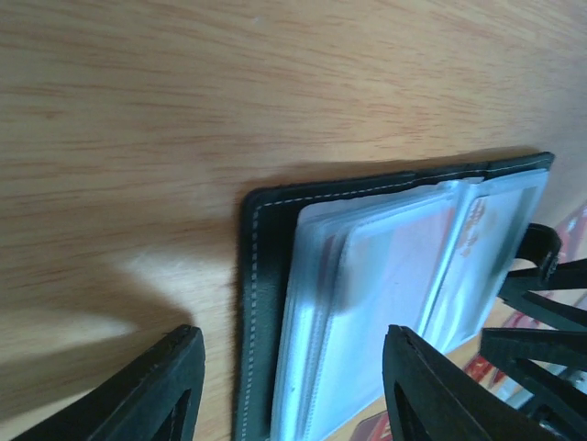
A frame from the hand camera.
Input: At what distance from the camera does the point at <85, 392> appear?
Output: 86 mm
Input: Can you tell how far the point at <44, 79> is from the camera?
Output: 57 mm
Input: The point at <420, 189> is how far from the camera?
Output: 115 mm
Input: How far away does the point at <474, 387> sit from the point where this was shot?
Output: 63 mm
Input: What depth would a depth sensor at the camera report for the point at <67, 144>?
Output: 62 mm
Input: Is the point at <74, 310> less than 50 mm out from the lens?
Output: no
